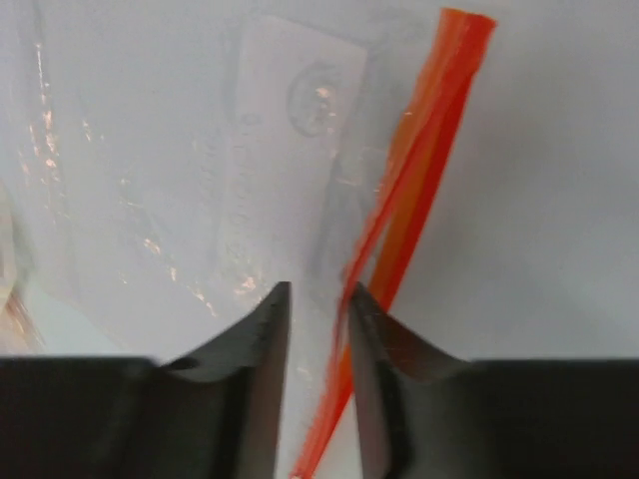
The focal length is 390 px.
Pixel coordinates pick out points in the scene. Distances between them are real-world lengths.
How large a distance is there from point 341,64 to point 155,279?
0.168 meters

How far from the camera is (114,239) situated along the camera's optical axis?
23.7 cm

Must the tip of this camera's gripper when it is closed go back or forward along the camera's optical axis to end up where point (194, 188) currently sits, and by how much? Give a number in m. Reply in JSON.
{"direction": "forward", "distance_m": 0.031}

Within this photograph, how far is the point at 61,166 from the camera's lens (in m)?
0.239

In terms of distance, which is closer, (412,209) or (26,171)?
(412,209)

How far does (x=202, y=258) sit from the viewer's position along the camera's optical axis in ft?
0.648

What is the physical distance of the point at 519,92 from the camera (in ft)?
0.334

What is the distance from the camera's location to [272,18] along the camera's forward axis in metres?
0.129

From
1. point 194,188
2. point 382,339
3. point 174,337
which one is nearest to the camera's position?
point 382,339

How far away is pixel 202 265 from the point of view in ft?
0.655

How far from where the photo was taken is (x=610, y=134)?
96 millimetres

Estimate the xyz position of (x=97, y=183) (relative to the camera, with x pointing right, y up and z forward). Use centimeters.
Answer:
(-12.8, 3.1, 22.4)

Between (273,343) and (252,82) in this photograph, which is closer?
(273,343)

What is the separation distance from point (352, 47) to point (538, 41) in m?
0.051

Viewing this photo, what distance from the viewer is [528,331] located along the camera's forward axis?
12.4 centimetres

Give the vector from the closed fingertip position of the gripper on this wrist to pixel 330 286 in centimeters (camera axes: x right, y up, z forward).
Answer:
(0.7, -0.3, 1.2)

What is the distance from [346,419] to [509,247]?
0.113 metres

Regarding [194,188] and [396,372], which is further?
[194,188]

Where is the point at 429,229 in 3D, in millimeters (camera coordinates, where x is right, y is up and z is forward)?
(37, 3, 129)

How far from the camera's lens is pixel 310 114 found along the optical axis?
0.445 ft

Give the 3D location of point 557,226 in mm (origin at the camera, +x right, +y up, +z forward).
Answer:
(68, 3, 109)

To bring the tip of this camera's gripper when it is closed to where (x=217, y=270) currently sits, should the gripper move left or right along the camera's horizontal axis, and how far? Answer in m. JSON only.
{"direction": "left", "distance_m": 0.049}

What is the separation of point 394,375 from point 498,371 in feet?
0.099

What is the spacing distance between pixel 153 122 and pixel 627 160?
178 mm

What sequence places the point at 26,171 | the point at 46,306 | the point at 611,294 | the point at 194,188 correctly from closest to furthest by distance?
1. the point at 611,294
2. the point at 194,188
3. the point at 26,171
4. the point at 46,306

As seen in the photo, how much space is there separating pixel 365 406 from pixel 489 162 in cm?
7.6

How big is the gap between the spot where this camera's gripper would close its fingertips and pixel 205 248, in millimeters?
71
